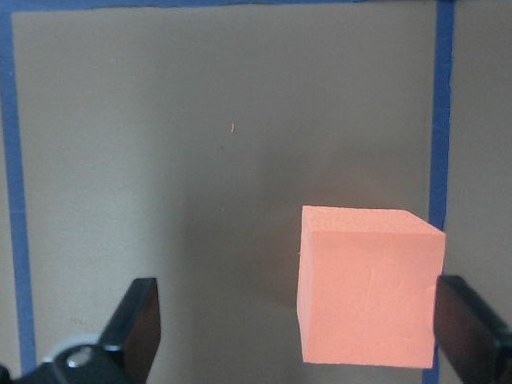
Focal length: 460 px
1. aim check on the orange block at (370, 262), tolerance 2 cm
No
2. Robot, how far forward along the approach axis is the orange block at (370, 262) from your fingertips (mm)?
45
